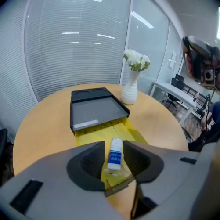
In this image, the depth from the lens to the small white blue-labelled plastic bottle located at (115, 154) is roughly 15 cm.
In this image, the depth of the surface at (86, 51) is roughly 52 cm.
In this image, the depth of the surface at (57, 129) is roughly 23 cm.
